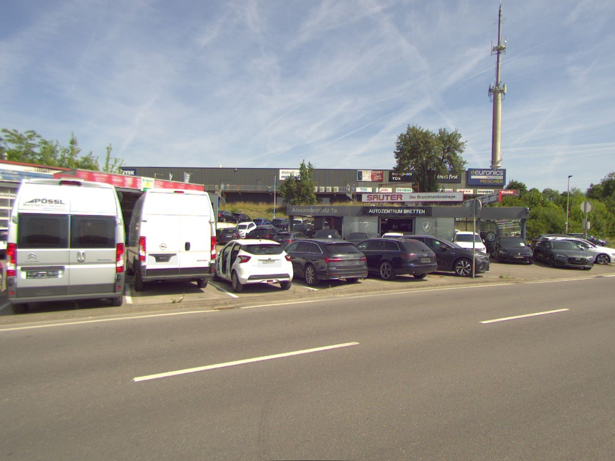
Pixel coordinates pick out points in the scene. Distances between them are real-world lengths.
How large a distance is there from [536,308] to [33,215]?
10449 mm

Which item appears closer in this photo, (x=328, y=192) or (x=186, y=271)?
(x=186, y=271)

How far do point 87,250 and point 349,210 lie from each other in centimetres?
2266

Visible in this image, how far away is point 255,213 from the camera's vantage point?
63506 millimetres

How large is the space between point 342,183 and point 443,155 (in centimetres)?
2222

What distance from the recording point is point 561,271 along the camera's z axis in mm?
17577

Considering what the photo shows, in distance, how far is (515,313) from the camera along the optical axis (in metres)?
7.50

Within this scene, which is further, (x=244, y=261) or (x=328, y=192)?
(x=328, y=192)

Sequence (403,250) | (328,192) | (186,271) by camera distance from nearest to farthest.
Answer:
1. (186,271)
2. (403,250)
3. (328,192)

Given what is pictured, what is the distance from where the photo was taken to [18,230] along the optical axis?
7.29 metres

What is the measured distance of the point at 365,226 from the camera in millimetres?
28869

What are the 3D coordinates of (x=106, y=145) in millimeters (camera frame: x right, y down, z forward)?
(-24381, -9960, 46405)

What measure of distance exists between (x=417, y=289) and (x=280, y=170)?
6695 cm

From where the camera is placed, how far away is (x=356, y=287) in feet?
35.3

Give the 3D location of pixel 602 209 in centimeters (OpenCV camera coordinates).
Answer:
(4210, -292, 5327)

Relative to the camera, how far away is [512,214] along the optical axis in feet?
84.0

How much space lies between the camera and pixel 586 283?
13.0m

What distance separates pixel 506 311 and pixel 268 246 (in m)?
6.48

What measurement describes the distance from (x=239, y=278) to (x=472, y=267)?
9.48 meters

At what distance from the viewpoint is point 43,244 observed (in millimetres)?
7499

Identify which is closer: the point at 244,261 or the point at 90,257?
the point at 90,257

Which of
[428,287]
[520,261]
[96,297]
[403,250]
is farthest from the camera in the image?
[520,261]

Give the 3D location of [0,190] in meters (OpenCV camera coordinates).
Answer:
(-17.37, -2.19, 21.74)
